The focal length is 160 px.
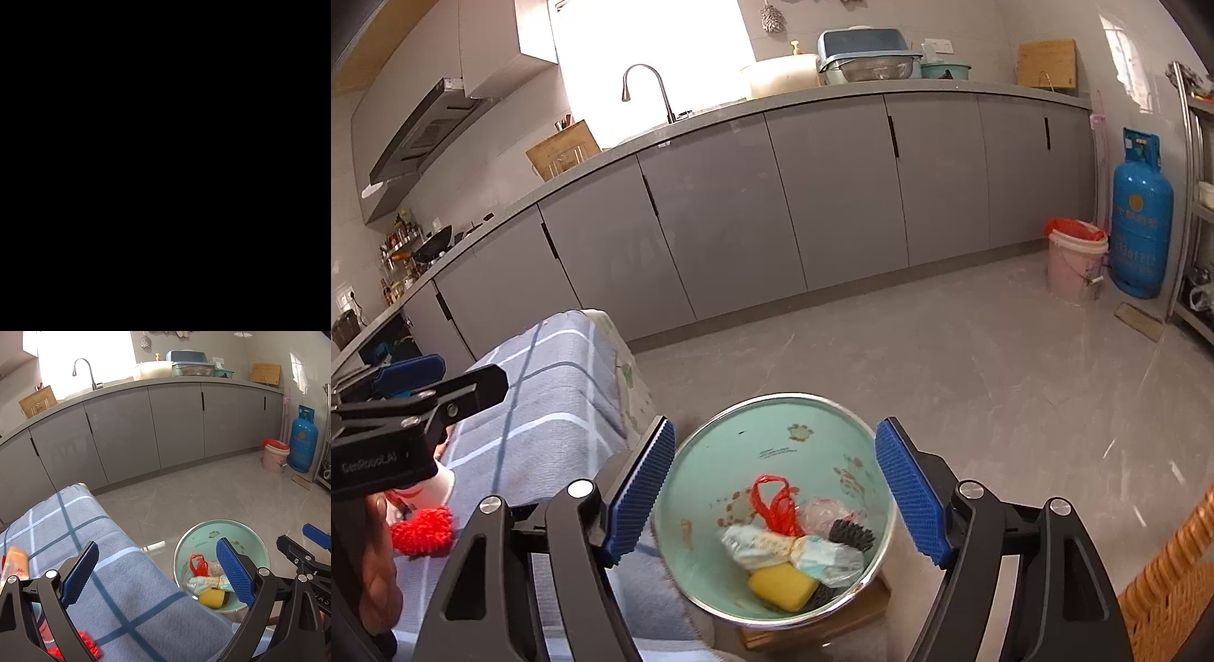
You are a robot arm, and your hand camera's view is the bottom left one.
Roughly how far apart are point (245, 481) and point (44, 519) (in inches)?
49.72

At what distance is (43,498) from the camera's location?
0.983 meters

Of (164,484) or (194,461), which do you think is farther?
(194,461)

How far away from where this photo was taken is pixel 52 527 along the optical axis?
275 millimetres

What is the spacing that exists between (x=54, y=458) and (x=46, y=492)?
303mm

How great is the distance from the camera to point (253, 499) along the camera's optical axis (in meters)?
0.972

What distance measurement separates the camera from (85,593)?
0.555ft

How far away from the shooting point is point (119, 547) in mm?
234

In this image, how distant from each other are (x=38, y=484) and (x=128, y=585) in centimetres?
118.4

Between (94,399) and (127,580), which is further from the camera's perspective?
(94,399)

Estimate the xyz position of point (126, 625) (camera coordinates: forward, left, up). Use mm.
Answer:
(135, 43, -153)

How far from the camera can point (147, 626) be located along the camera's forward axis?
0.134 meters

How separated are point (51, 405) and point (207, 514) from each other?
1.552 m

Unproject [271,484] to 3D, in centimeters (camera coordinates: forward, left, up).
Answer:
(106.5, -87.0, 9.7)

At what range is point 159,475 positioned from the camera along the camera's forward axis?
1279 mm

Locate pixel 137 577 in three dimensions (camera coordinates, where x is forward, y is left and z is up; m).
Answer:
(0.190, 0.036, -0.109)

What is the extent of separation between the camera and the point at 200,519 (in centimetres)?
89.9

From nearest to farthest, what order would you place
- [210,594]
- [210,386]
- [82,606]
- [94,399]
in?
[82,606], [210,594], [94,399], [210,386]

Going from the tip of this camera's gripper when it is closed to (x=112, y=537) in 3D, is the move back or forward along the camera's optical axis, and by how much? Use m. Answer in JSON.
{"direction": "forward", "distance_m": 0.121}

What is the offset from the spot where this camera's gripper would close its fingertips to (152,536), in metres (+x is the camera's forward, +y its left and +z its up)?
(0.720, 0.066, -0.186)

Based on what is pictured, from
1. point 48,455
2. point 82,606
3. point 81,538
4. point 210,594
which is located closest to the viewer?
point 82,606

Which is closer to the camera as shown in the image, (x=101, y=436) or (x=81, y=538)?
(x=81, y=538)

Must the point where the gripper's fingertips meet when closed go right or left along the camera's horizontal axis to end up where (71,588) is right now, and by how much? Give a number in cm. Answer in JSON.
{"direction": "left", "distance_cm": 4.1}

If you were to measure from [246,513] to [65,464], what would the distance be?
1.248 meters

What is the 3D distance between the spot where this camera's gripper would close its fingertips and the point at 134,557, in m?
0.110

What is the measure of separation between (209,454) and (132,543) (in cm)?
123.5

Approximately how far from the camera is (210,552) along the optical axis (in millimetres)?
432
